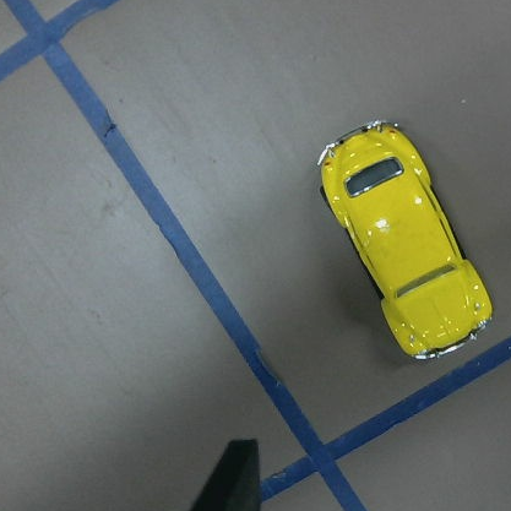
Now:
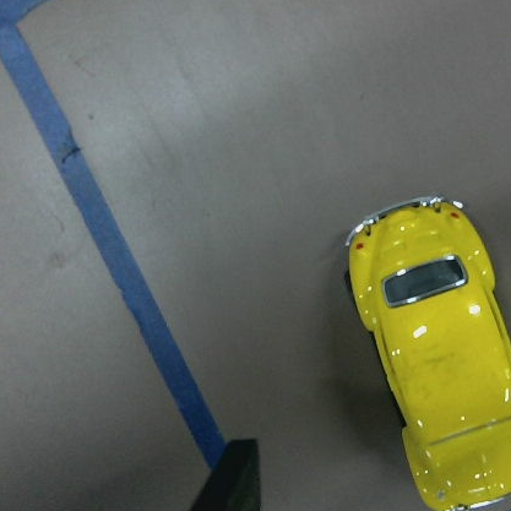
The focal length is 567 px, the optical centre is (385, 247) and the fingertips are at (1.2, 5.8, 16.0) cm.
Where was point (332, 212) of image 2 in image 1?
[306, 146]
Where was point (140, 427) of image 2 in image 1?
[186, 329]
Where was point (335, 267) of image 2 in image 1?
[313, 186]
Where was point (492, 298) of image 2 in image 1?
[427, 186]
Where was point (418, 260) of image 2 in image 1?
[368, 162]
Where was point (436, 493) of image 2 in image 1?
[410, 338]
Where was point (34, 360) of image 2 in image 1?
[102, 288]
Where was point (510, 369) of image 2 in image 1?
[445, 232]
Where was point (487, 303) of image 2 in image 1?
[420, 186]
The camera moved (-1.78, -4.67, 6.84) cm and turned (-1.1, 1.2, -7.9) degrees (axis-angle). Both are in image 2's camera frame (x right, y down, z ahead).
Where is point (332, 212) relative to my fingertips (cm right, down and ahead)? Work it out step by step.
In image 1: (306, 146)
Lens distortion: small
Without the rotation = (306, 146) rotated by (1.1, -1.2, 7.9) degrees = (309, 124)
Parallax in y = 124 − 212 = -88 px
Pixels from centre = 124 − 247 = -123 px
Depth = (focal length × move down − pixels from centre × move ahead) ÷ parallax = (567 × (-4.67) − (-123) × 6.84) ÷ (-88) = (-2647.89 − (-841.32)) ÷ (-88) = -1806.57 ÷ (-88) = 20.5 cm
Right of the camera = (x − centre x) × depth ÷ focal length = (332 − 385) × 20.5 ÷ 567 = -1.9 cm
Down from the camera = (y − centre y) × depth ÷ focal length = (212 − 247) × 20.5 ÷ 567 = -1.3 cm
From the fingertips = (right, down, depth) − fingertips = (-1.9, -1.3, 20.5) − (1.2, 5.8, 16.0) = (-3.1, -7.1, 4.5) cm
If I closed now, would that point be between the fingertips? no
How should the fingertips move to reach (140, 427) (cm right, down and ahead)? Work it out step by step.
In image 1: (186, 329)
Lens distortion: small
Without the rotation = (186, 329) rotated by (1.1, -1.2, 7.9) degrees = (164, 289)
Parallax in y = 289 − 427 = -138 px
Pixels from centre = 289 − 247 = 42 px
Depth = (focal length × move down − pixels from centre × move ahead) ÷ parallax = (567 × (-4.67) − 42 × 6.84) ÷ (-138) = (-2647.89 − 287.28) ÷ (-138) = -2935.17 ÷ (-138) = 21.3 cm
Right of the camera = (x − centre x) × depth ÷ focal length = (140 − 385) × 21.3 ÷ 567 = -9.2 cm
Down from the camera = (y − centre y) × depth ÷ focal length = (427 − 247) × 21.3 ÷ 567 = 6.8 cm
From the fingertips = (right, down, depth) − fingertips = (-9.2, 6.8, 21.3) − (1.2, 5.8, 16.0) = (-10.4, 1.0, 5.3) cm
If I closed now, would that point be between the fingertips? no
